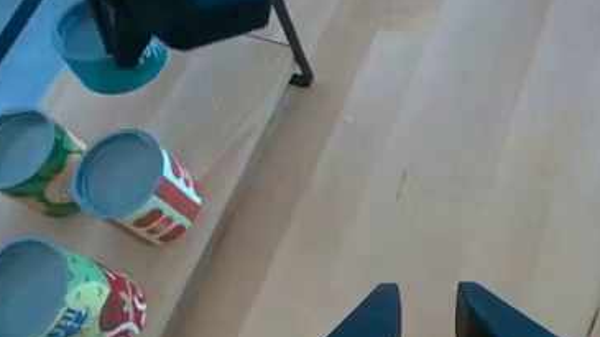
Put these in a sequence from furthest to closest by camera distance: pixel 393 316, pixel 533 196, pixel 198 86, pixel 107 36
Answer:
pixel 198 86 > pixel 533 196 > pixel 107 36 > pixel 393 316

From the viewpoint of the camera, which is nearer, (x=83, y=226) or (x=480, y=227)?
(x=480, y=227)

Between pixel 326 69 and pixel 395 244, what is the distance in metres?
0.177

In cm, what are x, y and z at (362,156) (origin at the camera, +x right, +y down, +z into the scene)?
(5.3, -0.9, 44.3)

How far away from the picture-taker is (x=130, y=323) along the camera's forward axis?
14.48 inches

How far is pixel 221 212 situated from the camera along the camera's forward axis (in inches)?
16.09

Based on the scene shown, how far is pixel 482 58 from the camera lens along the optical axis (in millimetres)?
454

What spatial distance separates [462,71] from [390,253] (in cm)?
17.4

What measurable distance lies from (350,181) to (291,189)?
5.0 cm

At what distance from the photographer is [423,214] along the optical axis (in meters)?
0.408

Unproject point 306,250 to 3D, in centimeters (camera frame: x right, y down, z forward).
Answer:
(0.6, 6.5, 42.1)

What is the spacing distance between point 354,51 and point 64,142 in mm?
248

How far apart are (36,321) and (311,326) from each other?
17.8 cm

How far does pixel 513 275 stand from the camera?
370mm

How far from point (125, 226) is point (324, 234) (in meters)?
0.145

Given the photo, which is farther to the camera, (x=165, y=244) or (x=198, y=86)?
(x=198, y=86)

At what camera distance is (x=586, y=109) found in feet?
1.344

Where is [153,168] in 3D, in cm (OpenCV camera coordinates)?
(-9.5, 0.1, 36.8)

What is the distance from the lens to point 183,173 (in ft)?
1.289

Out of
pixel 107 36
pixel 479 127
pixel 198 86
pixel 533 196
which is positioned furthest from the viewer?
pixel 198 86

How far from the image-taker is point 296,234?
1.405ft

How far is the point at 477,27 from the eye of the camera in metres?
0.469

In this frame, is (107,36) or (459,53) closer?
(107,36)
